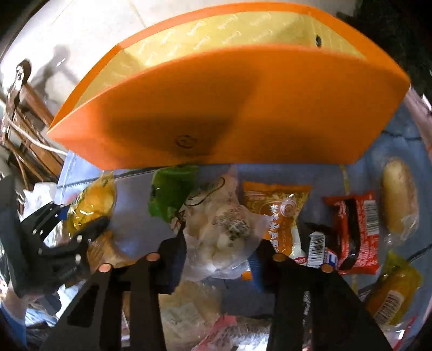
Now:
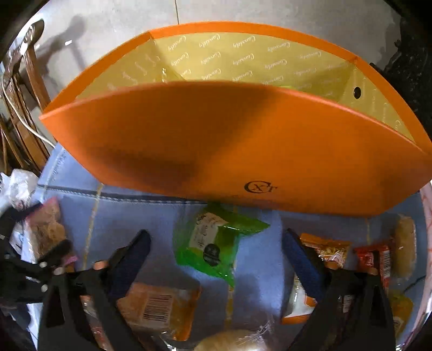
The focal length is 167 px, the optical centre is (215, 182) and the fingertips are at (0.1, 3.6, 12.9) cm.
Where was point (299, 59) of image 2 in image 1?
[251, 26]
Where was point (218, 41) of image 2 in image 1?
[175, 34]
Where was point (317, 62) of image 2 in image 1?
[271, 24]
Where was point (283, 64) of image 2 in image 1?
[238, 35]
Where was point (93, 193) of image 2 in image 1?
[97, 179]
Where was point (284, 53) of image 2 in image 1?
[235, 25]
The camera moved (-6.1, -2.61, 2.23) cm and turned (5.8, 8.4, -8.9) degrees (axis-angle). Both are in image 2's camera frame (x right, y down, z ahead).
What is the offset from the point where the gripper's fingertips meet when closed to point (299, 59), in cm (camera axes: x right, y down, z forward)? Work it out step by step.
Match in image 1: (251, 26)
Lens distortion: too large to triangulate
Estimated depth ≈ 17.2 cm
Right of the camera ≈ 12.5 cm
Down from the camera ≈ -18.3 cm
From the fingertips = (right, down, depth) − fingertips = (12.5, -18.3, 17.2) − (0.1, 3.6, 12.9) = (12.4, -21.9, 4.3) cm
If I closed now, would that point be between the fingertips? no
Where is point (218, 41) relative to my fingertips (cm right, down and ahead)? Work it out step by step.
Match in image 1: (175, 34)
Lens distortion: too large to triangulate
Estimated depth ≈ 17.6 cm
Right of the camera ≈ 0.4 cm
Down from the camera ≈ -20.4 cm
From the fingertips = (right, down, depth) − fingertips = (0.4, -20.4, 17.6) − (0.1, 3.6, 12.9) = (0.3, -24.0, 4.7) cm
If I closed now, would that point be between the fingertips? no
